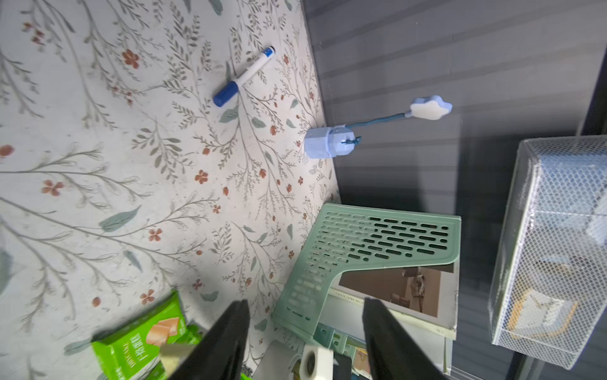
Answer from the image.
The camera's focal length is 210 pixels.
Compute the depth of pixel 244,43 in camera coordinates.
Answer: about 311 mm
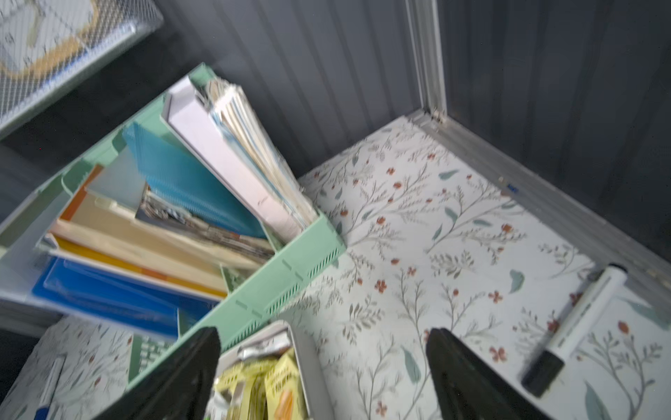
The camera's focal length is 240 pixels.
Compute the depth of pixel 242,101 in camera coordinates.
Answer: about 246 mm
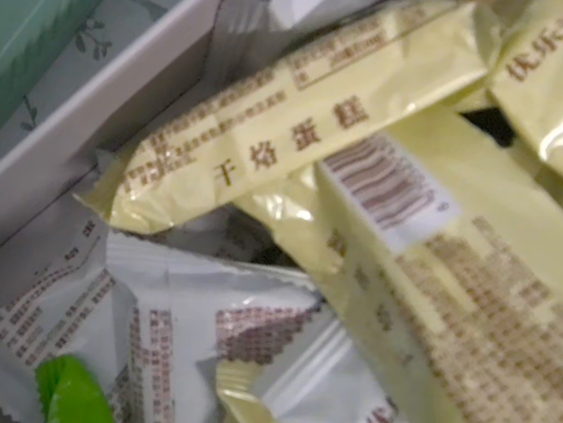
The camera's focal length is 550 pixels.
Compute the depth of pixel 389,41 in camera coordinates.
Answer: about 104 mm
